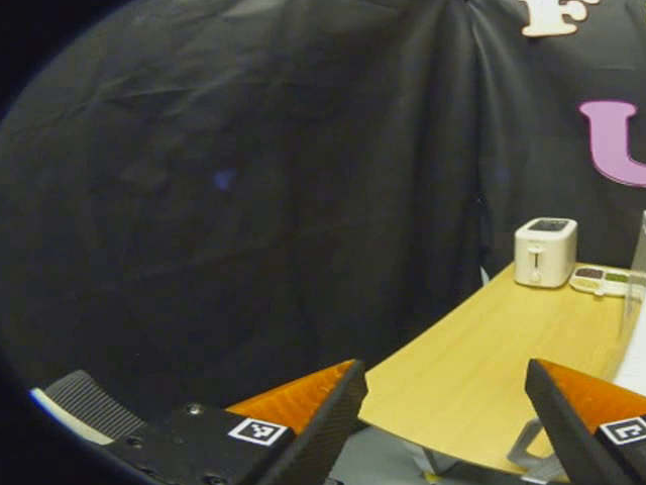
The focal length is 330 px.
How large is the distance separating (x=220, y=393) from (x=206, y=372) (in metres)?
0.07

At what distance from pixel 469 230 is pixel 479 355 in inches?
21.61

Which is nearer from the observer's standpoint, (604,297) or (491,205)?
(604,297)

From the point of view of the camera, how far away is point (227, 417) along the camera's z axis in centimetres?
8.6

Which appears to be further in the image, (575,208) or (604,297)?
(575,208)

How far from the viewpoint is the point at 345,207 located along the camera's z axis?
682 mm

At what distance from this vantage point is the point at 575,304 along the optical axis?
1.623 ft

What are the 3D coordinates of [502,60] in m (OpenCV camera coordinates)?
(0.467, -0.634, 0.706)

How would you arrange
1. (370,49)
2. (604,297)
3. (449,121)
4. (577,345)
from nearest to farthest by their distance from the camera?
(577,345)
(604,297)
(370,49)
(449,121)

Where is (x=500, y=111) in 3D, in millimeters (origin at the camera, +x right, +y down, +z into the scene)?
(474, -441, 752)

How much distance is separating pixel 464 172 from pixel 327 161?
0.43 m

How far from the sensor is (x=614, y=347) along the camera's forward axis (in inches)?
13.22

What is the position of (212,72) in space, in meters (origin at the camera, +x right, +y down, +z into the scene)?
(-0.239, -0.337, 0.496)

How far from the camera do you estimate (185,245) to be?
0.54 m

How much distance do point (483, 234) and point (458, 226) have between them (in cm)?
10.1

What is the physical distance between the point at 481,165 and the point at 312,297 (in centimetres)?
63.5

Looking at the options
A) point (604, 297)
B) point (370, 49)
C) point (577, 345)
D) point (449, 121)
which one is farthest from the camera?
point (449, 121)

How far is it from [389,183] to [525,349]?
496 mm

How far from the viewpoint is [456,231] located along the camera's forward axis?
0.86m

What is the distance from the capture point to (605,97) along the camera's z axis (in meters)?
0.48

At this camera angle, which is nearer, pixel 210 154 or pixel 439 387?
pixel 439 387

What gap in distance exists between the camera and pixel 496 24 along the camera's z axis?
682mm

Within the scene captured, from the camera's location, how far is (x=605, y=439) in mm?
45
